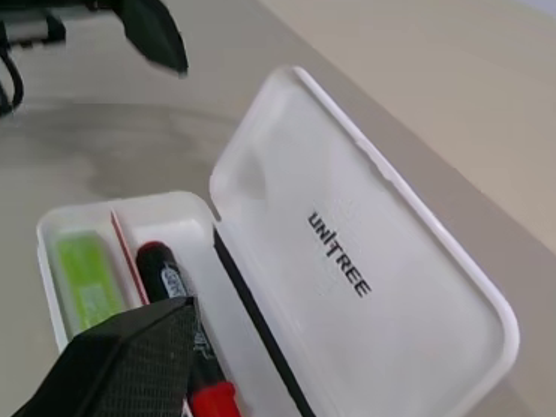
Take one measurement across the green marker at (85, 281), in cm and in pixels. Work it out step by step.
Physical span ≈ 2.5 cm
Endpoints: (59, 288), (114, 275)
Apparent span = √((114 - 59)² + (288 - 275)²) = 57 px
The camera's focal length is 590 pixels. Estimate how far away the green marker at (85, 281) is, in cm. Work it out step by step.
Distance = focal length · physical span / apparent span = 590 · 2.5 / 57 = 25.9 cm
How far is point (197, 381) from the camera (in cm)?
24.9
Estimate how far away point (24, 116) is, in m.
0.39
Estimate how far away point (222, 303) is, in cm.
30.4
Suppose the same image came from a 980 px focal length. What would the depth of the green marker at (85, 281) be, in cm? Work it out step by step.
Distance = focal length · physical span / apparent span = 980 · 2.5 / 57 = 43.0 cm
